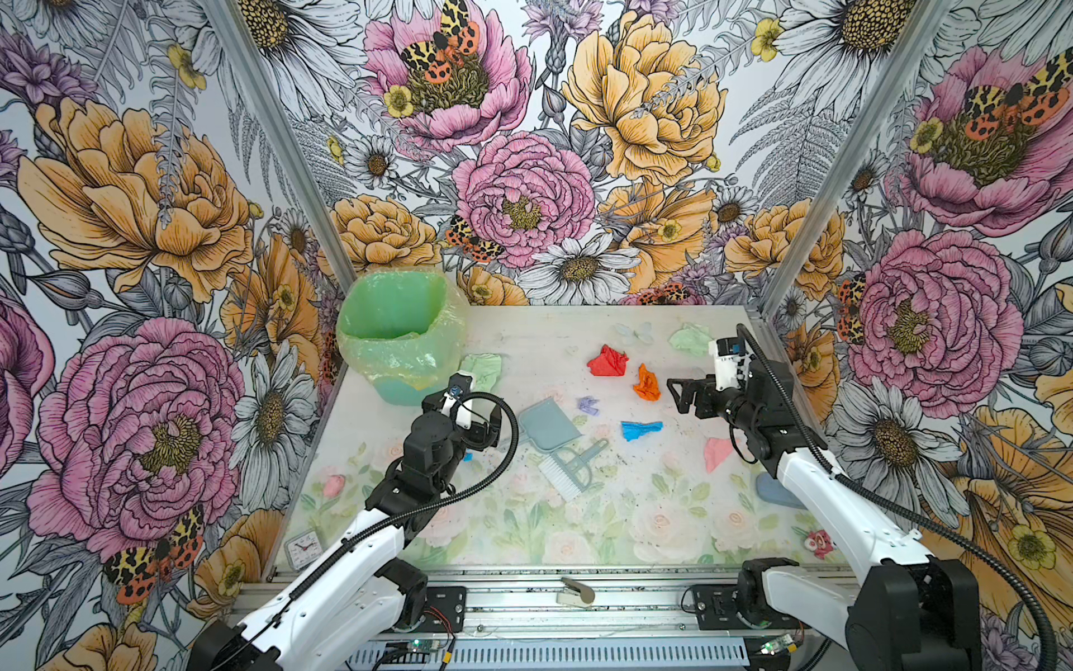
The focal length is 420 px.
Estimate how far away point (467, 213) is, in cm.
102.8
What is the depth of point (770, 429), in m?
0.619
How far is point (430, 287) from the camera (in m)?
0.946
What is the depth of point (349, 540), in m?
0.517
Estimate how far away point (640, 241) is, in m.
1.104
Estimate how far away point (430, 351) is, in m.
0.794
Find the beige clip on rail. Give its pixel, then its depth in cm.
(578, 594), 75.4 cm
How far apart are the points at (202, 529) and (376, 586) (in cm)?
31.7
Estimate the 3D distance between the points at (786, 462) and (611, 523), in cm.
39.3
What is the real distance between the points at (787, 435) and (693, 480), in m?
0.347
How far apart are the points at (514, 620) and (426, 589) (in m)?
0.179
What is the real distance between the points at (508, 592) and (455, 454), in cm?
31.7
